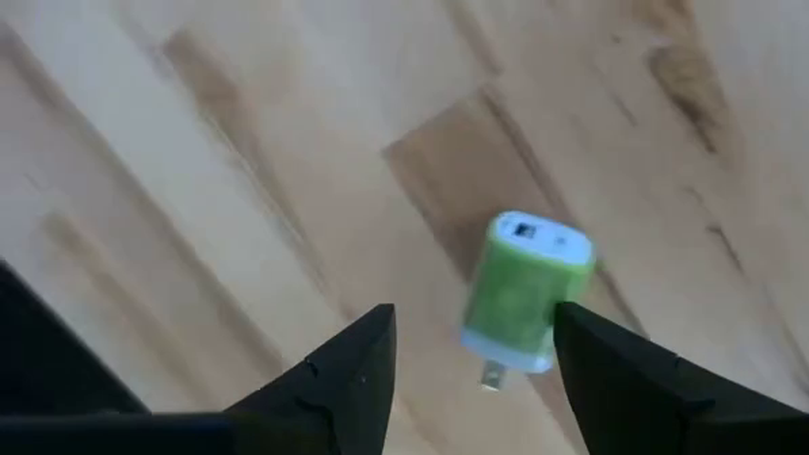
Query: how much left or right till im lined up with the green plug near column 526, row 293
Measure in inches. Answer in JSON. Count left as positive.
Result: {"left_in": -0.4}
